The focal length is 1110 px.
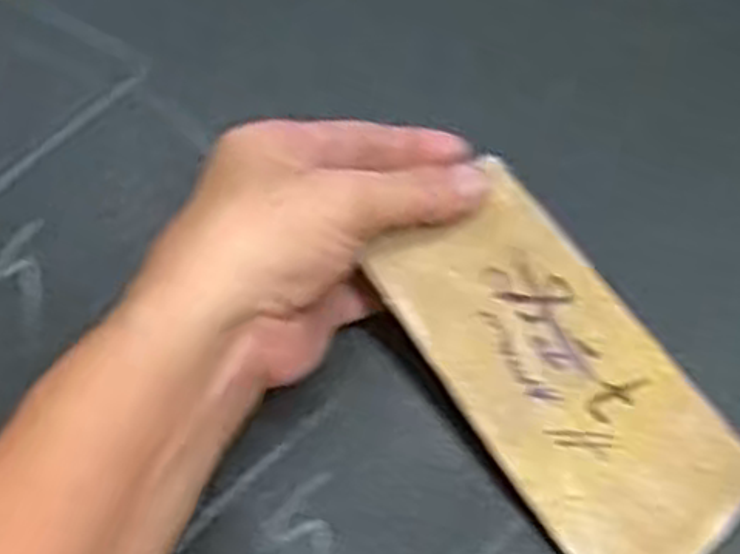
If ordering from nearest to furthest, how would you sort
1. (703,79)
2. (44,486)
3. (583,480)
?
(44,486)
(583,480)
(703,79)

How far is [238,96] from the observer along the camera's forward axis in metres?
0.447

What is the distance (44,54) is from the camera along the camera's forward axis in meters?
0.457

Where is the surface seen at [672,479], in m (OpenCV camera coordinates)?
(0.102, 0.068, 0.361)

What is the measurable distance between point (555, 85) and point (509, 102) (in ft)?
0.069

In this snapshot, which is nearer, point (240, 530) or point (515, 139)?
point (240, 530)

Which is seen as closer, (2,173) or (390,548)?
(390,548)

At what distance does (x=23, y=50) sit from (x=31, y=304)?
0.104 metres

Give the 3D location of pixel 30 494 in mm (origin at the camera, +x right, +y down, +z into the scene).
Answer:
(-90, 59, 313)

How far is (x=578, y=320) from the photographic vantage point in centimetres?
37.4

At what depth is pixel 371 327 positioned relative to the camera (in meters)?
0.407

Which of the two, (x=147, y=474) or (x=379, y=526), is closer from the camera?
(x=147, y=474)

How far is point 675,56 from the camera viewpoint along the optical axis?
44.7cm

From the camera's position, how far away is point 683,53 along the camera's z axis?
1.470 ft

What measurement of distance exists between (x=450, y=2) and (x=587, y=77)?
0.210 ft

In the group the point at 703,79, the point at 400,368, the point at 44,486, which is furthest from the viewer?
the point at 703,79

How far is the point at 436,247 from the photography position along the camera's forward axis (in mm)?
370

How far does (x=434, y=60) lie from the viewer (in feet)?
1.487

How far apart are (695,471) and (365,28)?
21.9cm

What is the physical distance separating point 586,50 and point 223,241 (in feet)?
0.638

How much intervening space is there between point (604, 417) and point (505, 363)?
39 mm

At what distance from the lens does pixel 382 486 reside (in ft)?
1.235

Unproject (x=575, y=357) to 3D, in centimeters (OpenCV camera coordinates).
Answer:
(6.9, 2.7, 37.0)
